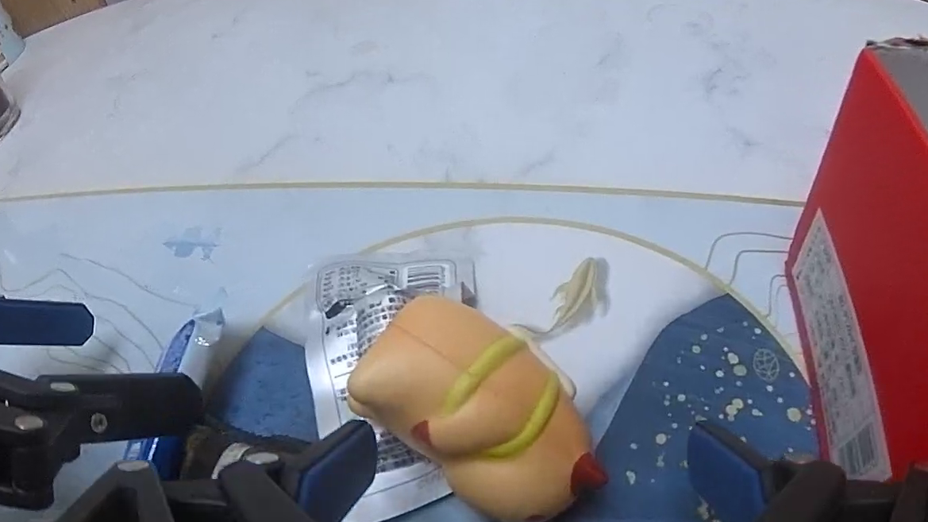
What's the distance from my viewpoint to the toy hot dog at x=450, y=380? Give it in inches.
Depth: 5.9 inches.
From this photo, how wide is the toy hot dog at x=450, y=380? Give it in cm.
Approximately 4.1 centimeters.
